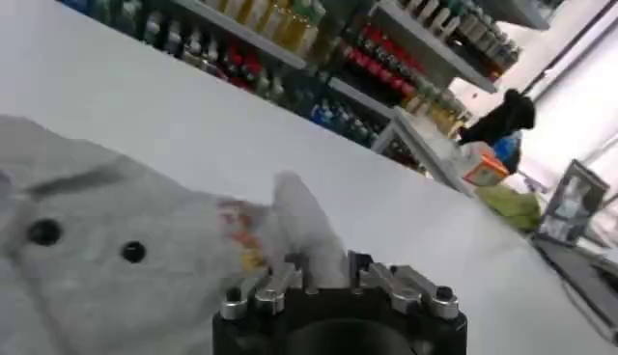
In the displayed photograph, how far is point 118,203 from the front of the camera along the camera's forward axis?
0.782ft

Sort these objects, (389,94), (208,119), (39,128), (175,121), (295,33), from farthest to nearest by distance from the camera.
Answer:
(389,94), (295,33), (208,119), (175,121), (39,128)

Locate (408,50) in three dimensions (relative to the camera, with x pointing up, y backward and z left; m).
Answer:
(0.696, -1.686, -0.526)

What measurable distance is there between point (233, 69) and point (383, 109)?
0.682m

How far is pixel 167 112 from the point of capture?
14.42 inches

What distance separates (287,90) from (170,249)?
4.055ft

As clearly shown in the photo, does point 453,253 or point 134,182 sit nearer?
point 134,182

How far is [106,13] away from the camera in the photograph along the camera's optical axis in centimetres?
101.3

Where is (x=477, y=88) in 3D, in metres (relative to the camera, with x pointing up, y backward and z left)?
(0.517, -1.754, -0.928)

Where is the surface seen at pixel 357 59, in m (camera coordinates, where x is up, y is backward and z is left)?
(0.512, -1.331, -0.200)

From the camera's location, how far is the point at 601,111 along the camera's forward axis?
2437 mm

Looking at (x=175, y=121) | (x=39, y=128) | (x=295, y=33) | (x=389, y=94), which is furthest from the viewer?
(x=389, y=94)

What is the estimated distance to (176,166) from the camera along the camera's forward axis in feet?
1.008

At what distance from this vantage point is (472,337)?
37.5 cm

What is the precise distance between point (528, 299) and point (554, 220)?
1.658 feet

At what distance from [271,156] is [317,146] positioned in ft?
0.420

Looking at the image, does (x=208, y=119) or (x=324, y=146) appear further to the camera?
(x=324, y=146)

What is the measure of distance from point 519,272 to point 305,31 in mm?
1050

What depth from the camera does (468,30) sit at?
1.410m

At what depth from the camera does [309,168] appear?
0.458m

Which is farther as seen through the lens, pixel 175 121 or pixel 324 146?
pixel 324 146

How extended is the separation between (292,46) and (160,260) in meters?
1.173

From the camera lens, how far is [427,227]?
21.29 inches
